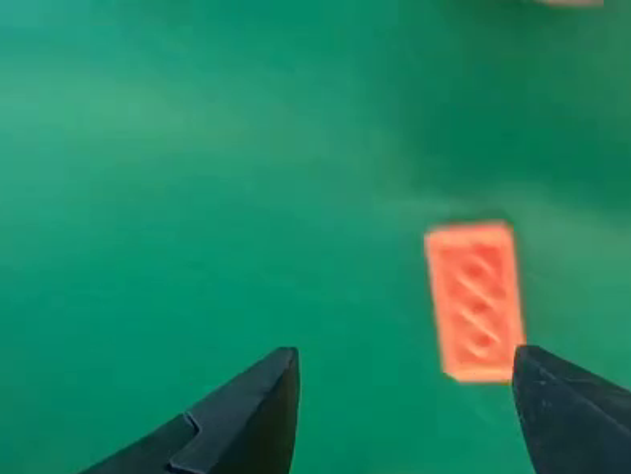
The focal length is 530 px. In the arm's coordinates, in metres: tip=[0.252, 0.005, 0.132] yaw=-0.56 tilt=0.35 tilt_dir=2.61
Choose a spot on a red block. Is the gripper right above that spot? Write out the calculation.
Red block: pixel (474, 301)
Spot straight below the gripper: (499, 229)
Gap right in the image ≈ -0.008 m
Gap up in the image ≈ -0.034 m
Image right, in the arm's axes = (cos(yaw), sin(yaw)) = (cos(-0.56), sin(-0.56)) = (0.847, -0.531)
Image up, in the arm's axes = (-sin(yaw), cos(yaw)) = (0.531, 0.847)
Move = gap right * image right + gap up * image up = -0.008 * (0.847, -0.531) + (-0.034) * (0.531, 0.847) = (-0.025, -0.025) m
Target = tip + move = (0.252, 0.005) + (-0.025, -0.025) = (0.227, -0.020) m
Length of the move = sqrt((-0.025)^2 + (-0.025)^2) = 0.035 m
Lined up (within 0.02 m)? 0.035 >= 0.02, so no
